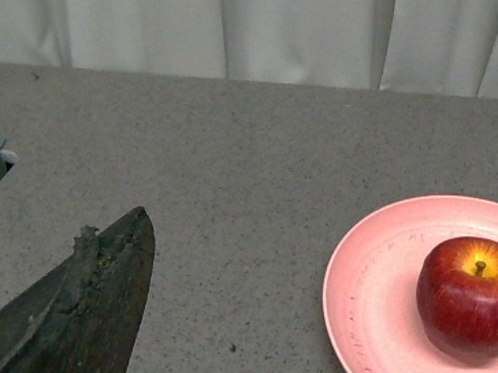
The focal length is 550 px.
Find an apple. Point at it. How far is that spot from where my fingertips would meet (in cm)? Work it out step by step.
Where the fingertips would meet: pixel (380, 224), depth ≈ 10.2 cm
Apple: pixel (472, 282), depth ≈ 35.6 cm
Ahead = object depth - fingertip depth = 35.6 - 10.2 = 25.4 cm
Right of the fingertips ≈ 8.6 cm
Down from the fingertips ≈ 8.4 cm
Total distance = √(ahead² + right² + down²) = √(25.4² + 8.6² + 8.4²) = 28.1 cm
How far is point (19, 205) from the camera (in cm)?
50.3
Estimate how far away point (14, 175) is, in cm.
54.0
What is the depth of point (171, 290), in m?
0.429
